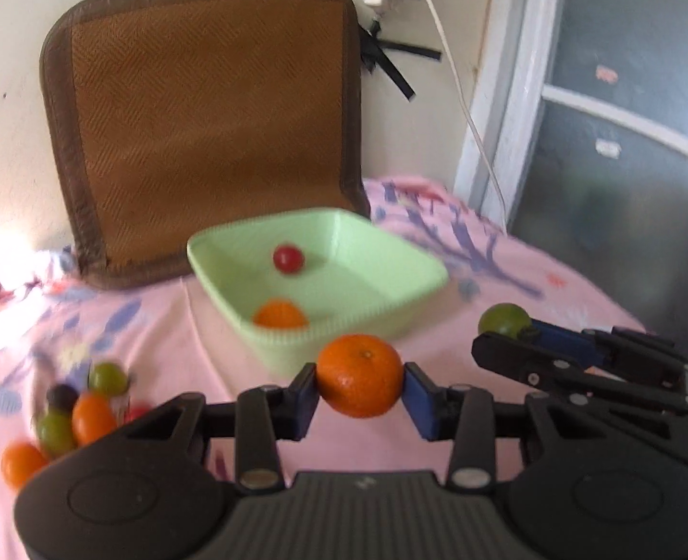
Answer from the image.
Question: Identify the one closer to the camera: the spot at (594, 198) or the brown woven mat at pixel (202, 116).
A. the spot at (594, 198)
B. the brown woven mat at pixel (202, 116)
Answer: B

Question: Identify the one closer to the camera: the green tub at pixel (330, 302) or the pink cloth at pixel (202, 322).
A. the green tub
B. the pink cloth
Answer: B

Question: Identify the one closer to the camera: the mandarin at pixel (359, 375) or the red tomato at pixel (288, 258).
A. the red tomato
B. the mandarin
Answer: B

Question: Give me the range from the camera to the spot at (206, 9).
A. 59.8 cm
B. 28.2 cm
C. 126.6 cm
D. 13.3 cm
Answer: B

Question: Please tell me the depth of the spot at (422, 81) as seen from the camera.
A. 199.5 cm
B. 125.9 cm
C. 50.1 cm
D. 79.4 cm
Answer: C

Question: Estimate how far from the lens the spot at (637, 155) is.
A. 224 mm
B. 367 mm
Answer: B

